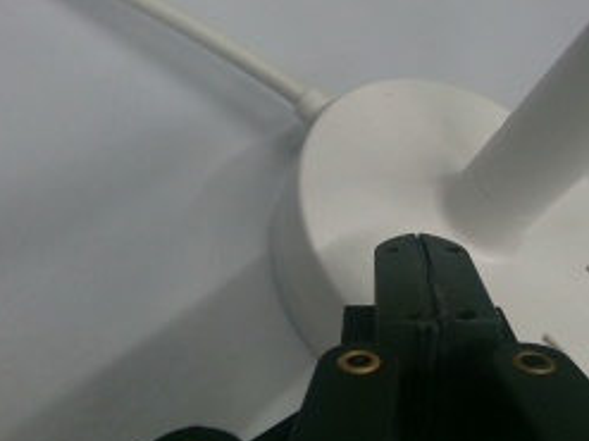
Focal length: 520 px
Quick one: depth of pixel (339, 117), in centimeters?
Somewhere near 14.4 cm.

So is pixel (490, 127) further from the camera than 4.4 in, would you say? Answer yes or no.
Yes.

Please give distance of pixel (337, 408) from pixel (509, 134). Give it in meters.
It comes to 0.079 m.

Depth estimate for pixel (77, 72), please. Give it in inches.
6.5 in or so.

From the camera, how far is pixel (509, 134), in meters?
It's 0.112 m away.

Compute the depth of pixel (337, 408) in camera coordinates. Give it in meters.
It's roughly 0.060 m from the lens.

